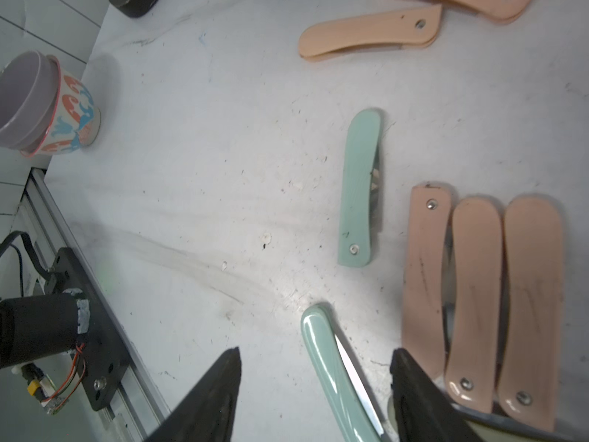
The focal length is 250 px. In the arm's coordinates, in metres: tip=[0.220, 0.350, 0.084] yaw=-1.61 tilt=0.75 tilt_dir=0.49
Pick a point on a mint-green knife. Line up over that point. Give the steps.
Mint-green knife: at (338, 375)
Where the gripper would land: (364, 323)
Offset right in the picture ≈ -0.016 m
Offset up in the picture ≈ -0.029 m
Picture right, in the arm's axes = (cos(yaw), sin(yaw)) = (cos(-1.61), sin(-1.61)) = (-0.039, -0.999)
Picture up, in the arm's axes = (-sin(yaw), cos(yaw)) = (0.999, -0.039)
Move = offset right * picture right + offset up * picture up = -0.016 * (-0.039, -0.999) + (-0.029) * (0.999, -0.039) = (-0.028, 0.017) m
Target = tip + move = (0.220, 0.350) + (-0.028, 0.017) = (0.192, 0.367) m
Length of the move = sqrt((-0.028)^2 + 0.017^2) = 0.033 m
Lined up before moving (within 0.02 m)? 0.033 >= 0.02, so no
